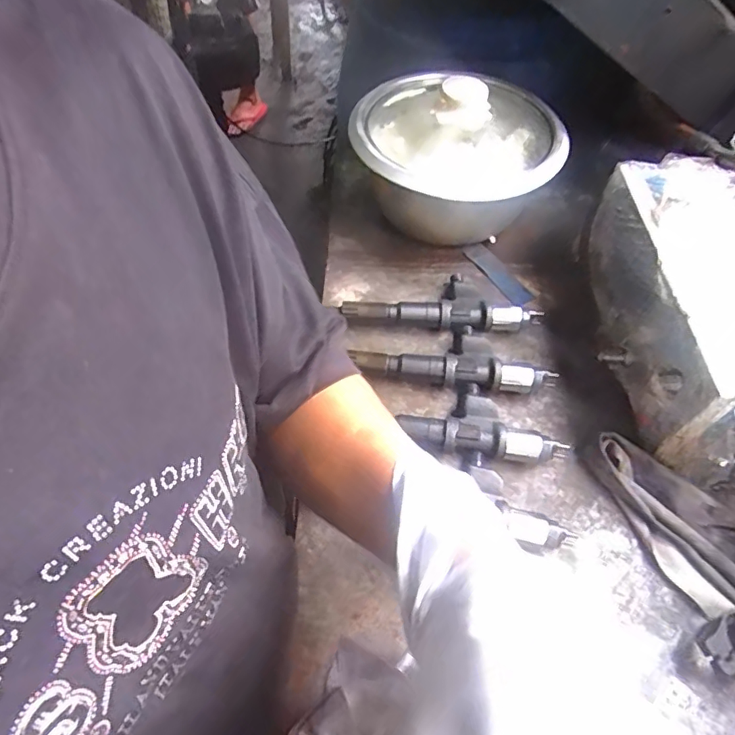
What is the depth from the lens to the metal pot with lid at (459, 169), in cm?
56.1
